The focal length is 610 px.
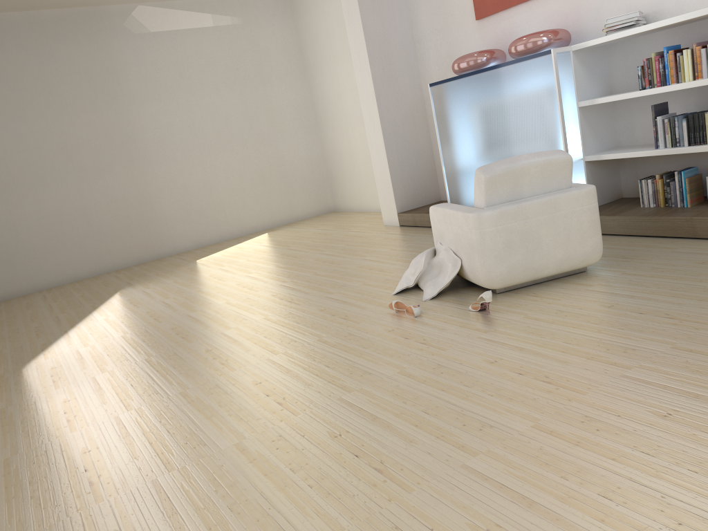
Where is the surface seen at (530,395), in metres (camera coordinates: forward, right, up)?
(2.60, 0.75, -0.55)

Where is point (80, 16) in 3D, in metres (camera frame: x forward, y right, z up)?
(8.31, -3.71, 3.38)

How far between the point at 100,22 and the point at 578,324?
25.9ft

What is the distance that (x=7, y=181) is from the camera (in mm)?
8039

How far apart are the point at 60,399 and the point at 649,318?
3426mm

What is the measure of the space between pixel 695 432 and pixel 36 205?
8.31 m

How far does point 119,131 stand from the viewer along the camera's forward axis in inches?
342

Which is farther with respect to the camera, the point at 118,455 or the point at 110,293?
the point at 110,293

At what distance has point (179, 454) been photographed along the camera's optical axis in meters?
2.71

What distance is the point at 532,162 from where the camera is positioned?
3.93 m

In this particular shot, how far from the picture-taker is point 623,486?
1895 mm

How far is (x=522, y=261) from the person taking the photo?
13.0 ft

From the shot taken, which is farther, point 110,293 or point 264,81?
point 264,81

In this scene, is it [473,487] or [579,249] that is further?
[579,249]

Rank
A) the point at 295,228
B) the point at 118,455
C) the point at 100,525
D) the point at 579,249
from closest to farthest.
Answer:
the point at 100,525 < the point at 118,455 < the point at 579,249 < the point at 295,228

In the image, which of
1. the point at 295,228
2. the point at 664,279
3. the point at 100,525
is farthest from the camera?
the point at 295,228

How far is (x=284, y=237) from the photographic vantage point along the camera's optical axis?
28.4ft

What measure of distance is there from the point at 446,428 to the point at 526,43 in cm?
403

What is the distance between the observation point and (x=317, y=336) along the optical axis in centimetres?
396

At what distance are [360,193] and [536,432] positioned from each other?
7.51m

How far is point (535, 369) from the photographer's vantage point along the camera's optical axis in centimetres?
283

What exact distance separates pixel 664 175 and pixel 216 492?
4.18 m

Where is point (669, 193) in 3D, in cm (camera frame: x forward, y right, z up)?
(481, 248, 56)
